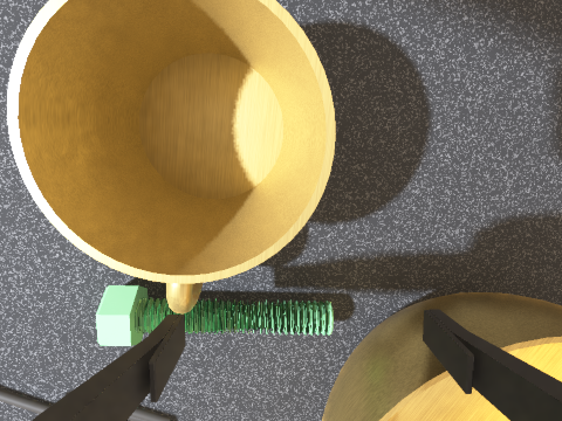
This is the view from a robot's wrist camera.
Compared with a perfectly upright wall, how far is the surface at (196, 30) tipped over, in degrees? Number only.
7
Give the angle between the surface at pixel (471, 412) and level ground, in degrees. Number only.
0
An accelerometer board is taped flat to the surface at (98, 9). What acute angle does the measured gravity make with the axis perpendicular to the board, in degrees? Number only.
87
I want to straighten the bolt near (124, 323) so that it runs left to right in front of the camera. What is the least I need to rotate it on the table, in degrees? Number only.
3
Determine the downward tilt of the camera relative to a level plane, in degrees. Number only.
76
